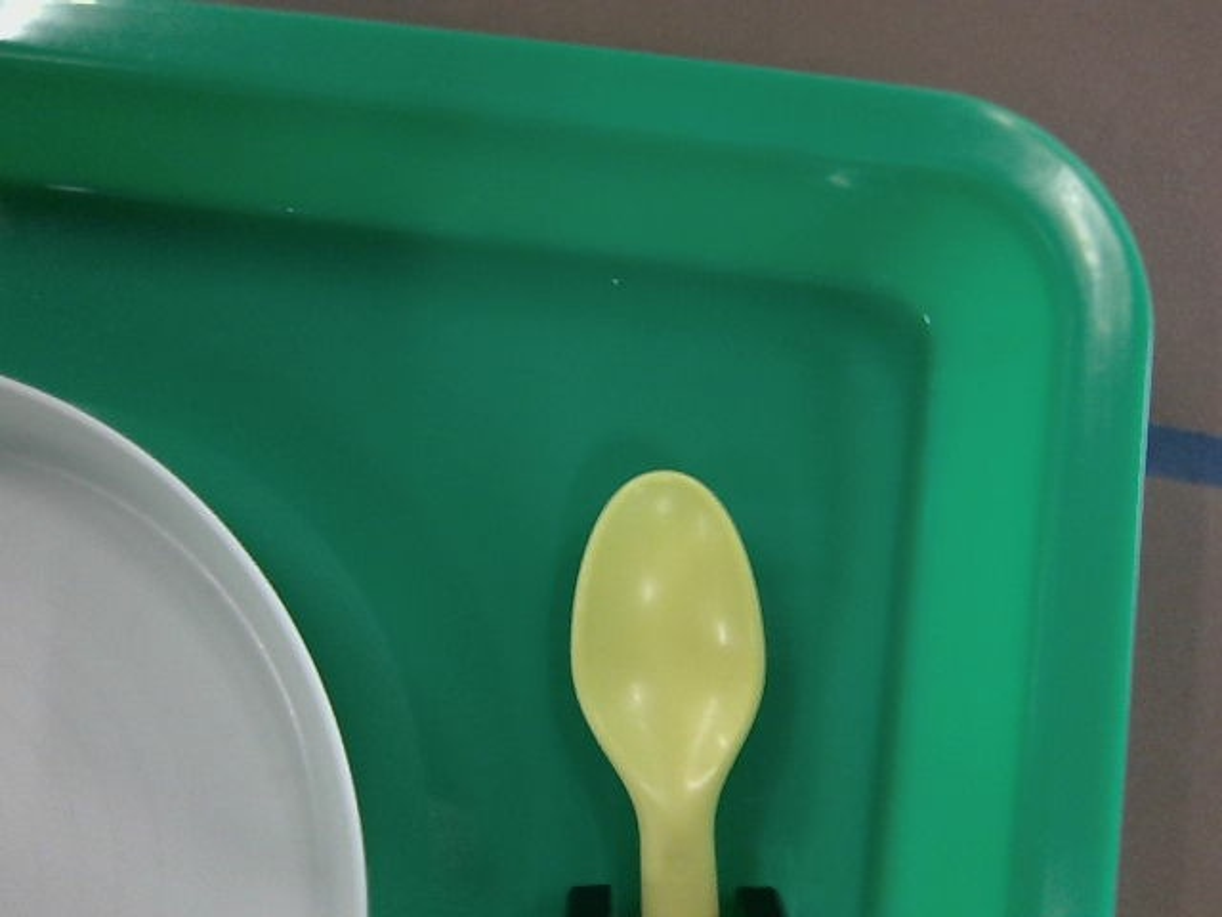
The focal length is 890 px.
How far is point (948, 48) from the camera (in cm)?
17.9
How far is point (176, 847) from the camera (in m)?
0.16
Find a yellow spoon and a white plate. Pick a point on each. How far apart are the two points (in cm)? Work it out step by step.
Yellow spoon: at (669, 629), depth ≈ 15.4 cm
White plate: at (176, 782), depth ≈ 15.9 cm
Difference across the image ≈ 9.2 cm
Depth difference = 15.9 − 15.4 = 0.5 cm
Distance = √(difference across the image² + depth difference²) = √(9.2² + 0.5²) = 9.2 cm
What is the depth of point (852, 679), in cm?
16.4
